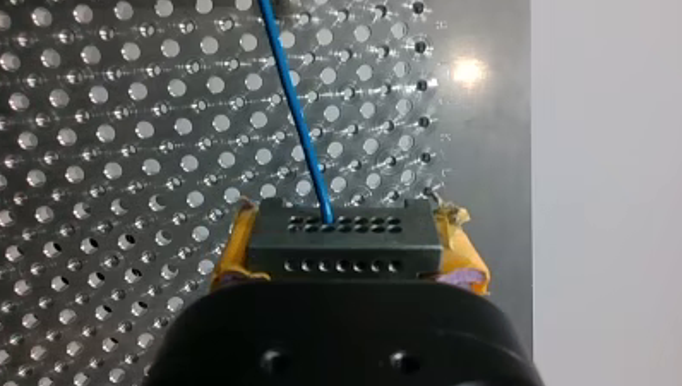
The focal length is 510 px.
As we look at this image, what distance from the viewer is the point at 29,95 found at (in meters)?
0.272

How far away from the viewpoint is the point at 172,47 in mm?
275

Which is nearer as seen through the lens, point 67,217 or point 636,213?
point 67,217

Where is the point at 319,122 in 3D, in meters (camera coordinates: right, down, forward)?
(-0.013, -0.042, 0.306)

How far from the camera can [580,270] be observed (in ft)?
1.182

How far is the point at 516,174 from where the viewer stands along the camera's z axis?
32.4 cm

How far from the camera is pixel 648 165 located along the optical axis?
349mm

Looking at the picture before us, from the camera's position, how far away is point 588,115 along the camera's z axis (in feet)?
1.103

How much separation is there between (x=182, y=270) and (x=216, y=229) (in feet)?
0.106

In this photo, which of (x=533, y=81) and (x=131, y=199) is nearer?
(x=131, y=199)

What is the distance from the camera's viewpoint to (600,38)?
0.327 m

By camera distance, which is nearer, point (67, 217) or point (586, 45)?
point (67, 217)

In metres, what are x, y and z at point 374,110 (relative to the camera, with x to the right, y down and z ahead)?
(0.020, -0.049, 0.308)

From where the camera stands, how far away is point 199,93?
28.1cm

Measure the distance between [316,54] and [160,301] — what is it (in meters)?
0.170

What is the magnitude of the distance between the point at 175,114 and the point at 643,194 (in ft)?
1.014

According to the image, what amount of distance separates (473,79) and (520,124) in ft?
0.134

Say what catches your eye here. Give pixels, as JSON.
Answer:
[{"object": "blue cable", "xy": [293, 112]}, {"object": "black connector", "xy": [340, 237]}]
